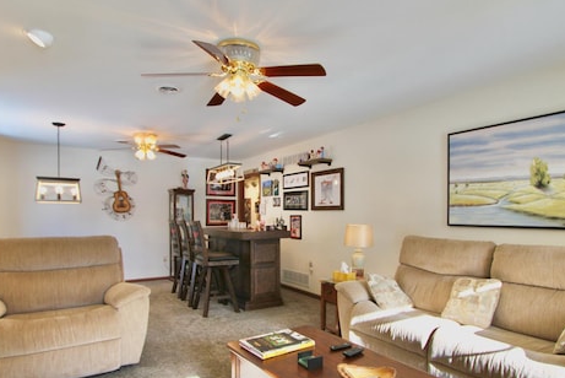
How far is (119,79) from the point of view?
3.12m

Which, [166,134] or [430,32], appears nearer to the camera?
[430,32]

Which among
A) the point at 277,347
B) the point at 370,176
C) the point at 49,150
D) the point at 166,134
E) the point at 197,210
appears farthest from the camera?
the point at 197,210

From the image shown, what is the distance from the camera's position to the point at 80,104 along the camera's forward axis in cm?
385

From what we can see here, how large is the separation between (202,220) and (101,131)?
2943 millimetres

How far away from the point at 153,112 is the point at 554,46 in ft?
12.0

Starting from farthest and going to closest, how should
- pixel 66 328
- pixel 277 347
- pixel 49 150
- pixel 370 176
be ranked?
pixel 49 150, pixel 370 176, pixel 66 328, pixel 277 347

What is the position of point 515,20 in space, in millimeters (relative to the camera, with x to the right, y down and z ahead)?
(1370, -983, 2112)

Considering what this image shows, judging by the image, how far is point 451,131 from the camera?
3.51 metres

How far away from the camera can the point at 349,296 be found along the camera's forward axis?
3.09m

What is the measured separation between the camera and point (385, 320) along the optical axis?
107 inches

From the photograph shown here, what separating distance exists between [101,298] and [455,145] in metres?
3.58

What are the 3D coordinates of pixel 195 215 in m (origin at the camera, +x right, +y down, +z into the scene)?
(-1.76, 0.56, 7.41)

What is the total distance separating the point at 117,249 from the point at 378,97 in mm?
2934

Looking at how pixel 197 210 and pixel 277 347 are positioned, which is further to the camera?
pixel 197 210

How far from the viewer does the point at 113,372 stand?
9.32 feet

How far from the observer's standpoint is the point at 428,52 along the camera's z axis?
253cm

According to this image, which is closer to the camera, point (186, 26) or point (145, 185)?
point (186, 26)

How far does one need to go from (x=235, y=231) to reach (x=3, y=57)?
3.08 metres

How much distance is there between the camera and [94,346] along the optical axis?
2.71m

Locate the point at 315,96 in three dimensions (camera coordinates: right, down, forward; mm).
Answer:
(325, -876, 3490)

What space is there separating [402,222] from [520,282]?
4.88 feet

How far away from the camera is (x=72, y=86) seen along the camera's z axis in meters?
3.30
